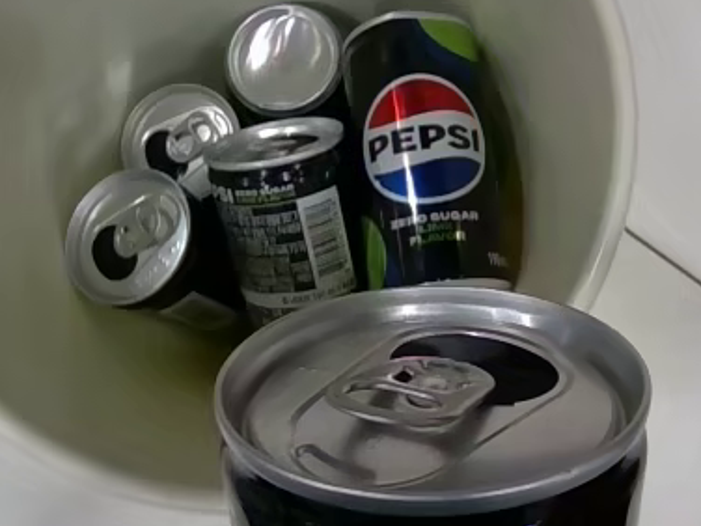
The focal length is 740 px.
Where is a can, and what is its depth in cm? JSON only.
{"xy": [282, 207], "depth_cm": 25.6}
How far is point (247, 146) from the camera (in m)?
0.26
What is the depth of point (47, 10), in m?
0.24
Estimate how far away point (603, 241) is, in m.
0.19
